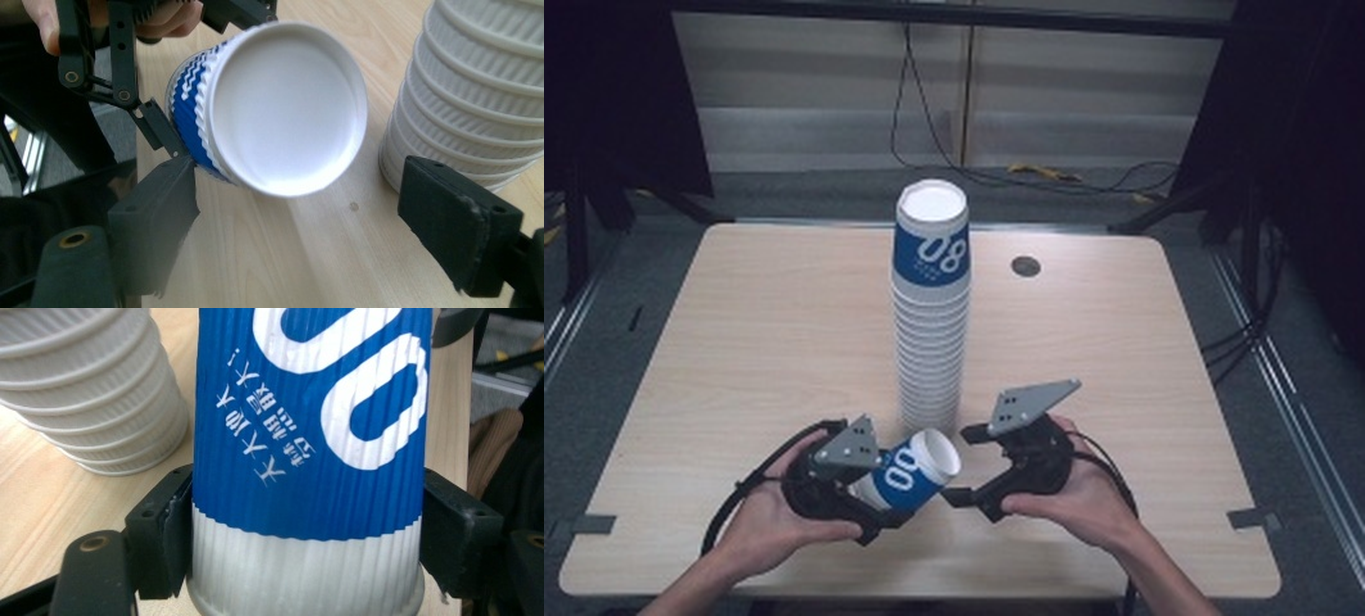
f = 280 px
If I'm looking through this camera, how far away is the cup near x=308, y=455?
4.9 centimetres.

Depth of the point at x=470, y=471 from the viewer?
24.3 centimetres.

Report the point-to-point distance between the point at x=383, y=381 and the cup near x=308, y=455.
1.8 centimetres.

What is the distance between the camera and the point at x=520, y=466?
24.3 centimetres.

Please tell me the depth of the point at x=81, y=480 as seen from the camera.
16.8 centimetres.

